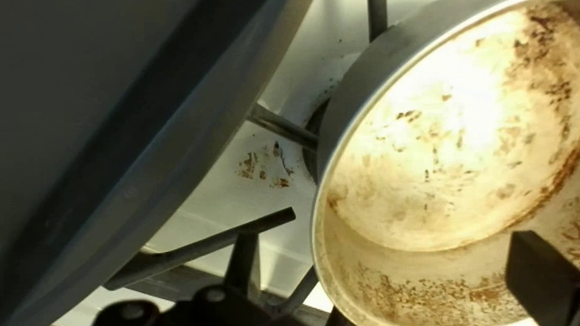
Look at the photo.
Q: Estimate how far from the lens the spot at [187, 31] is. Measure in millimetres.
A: Maybe 174 millimetres.
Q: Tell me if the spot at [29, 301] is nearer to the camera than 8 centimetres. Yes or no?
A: No
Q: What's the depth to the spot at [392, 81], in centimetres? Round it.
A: 14 centimetres from the camera.
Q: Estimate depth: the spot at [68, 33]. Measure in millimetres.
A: Somewhere near 178 millimetres.
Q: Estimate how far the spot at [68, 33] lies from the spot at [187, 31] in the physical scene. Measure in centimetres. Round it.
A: Somewhere around 5 centimetres.
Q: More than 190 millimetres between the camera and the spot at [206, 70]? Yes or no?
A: No
